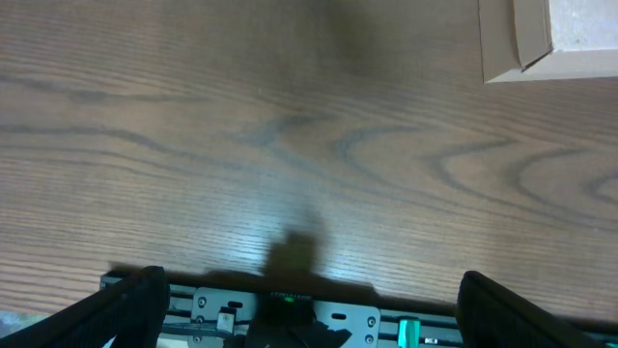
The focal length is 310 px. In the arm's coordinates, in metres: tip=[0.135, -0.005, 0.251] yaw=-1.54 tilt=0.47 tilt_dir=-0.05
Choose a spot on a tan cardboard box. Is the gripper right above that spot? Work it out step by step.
Tan cardboard box: pixel (547, 38)
Spot straight below the gripper: (300, 207)
Offset right in the image: about 0.209 m
Offset up in the image: about 0.155 m
Image right, in the arm's axes = (cos(yaw), sin(yaw)) = (cos(-1.54), sin(-1.54)) = (0.031, -1.000)
Image up, in the arm's axes = (-sin(yaw), cos(yaw)) = (1.000, 0.031)
Move = offset right * image right + offset up * image up = 0.209 * (0.031, -1.000) + 0.155 * (1.000, 0.031) = (0.161, -0.204) m
Goal = tip + move = (0.135, -0.005) + (0.161, -0.204) = (0.296, -0.209) m
Distance to move = sqrt(0.161^2 + (-0.204)^2) = 0.260 m
Lined up (within 0.02 m)? 0.260 >= 0.02, so no
